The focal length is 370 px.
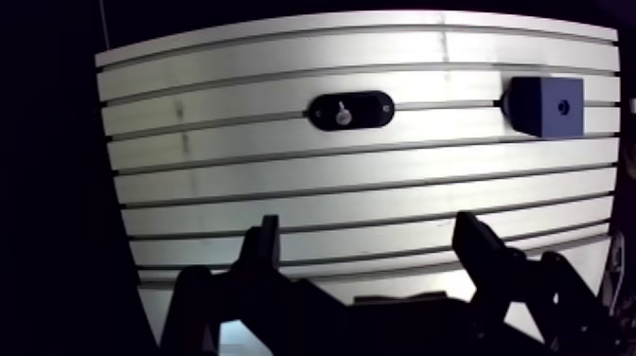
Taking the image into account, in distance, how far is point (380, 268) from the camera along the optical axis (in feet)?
1.610

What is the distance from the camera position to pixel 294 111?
1.443ft

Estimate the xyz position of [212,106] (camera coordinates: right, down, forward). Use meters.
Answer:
(-0.116, -0.095, 0.442)

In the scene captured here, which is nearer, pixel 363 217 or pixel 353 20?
pixel 353 20

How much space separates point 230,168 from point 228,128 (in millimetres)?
52

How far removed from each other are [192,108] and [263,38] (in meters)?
0.126

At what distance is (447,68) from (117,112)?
44.2cm

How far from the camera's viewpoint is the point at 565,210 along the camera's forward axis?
46.1cm

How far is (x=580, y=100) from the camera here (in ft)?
1.153

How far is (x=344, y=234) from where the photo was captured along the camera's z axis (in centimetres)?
47.9

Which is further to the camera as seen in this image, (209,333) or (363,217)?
(363,217)

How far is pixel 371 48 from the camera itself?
0.417 meters

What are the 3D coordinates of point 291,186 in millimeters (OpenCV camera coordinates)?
(-16, 7, 465)

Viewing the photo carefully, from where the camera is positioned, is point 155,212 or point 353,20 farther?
point 155,212

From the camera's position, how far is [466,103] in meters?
0.434

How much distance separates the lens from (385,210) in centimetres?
46.9

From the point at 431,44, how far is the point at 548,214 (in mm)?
313

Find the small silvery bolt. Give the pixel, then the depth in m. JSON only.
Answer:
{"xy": [343, 115], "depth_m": 0.387}
